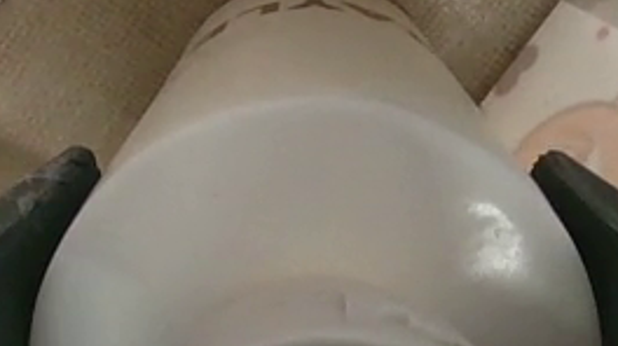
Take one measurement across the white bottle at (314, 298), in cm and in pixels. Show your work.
Physical size ≈ 6.1 cm
Edge pixels: (40, 298), (591, 298)
Size in pixels = 591 - 40 = 551 px
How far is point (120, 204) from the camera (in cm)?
9.6
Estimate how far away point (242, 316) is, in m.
0.082
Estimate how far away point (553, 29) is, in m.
0.223
